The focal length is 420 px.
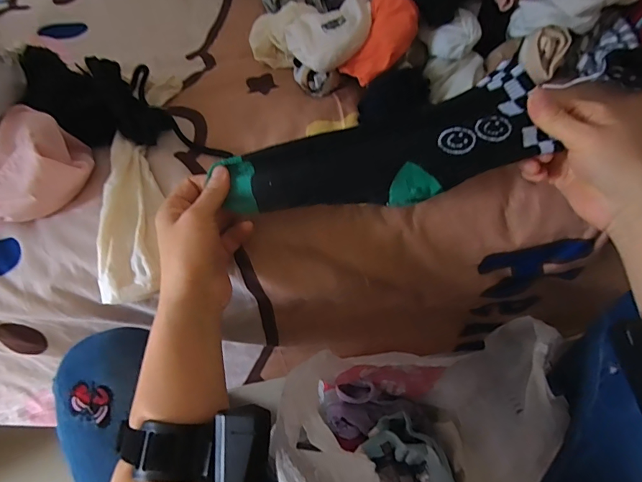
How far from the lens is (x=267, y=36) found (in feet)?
1.600

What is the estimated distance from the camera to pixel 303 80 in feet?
1.515

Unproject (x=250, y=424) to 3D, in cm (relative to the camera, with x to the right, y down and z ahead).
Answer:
(-4.7, 12.1, 27.2)

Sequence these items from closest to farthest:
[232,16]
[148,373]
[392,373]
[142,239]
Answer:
1. [148,373]
2. [142,239]
3. [232,16]
4. [392,373]

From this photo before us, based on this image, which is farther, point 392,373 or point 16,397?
point 392,373

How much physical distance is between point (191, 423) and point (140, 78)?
0.353 meters

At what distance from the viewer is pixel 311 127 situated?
17.22 inches

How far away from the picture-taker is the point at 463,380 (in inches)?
24.83

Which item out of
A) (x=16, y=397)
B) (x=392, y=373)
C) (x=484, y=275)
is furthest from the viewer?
(x=392, y=373)

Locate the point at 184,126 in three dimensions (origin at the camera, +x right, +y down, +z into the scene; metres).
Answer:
(-0.149, -0.125, 0.446)

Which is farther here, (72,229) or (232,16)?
(232,16)

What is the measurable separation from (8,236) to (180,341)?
226 millimetres

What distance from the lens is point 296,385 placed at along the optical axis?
1.516 feet

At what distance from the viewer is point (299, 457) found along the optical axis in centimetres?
42.8

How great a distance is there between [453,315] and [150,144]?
15.77 inches

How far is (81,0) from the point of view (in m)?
0.618

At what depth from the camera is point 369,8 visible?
0.430m

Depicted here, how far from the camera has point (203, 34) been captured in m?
0.564

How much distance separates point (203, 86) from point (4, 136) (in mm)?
209

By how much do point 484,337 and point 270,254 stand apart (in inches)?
13.51

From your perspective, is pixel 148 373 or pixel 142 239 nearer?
pixel 148 373

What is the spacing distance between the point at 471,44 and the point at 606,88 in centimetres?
15.0

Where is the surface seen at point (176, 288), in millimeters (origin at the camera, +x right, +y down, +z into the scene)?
(-108, 35, 307)
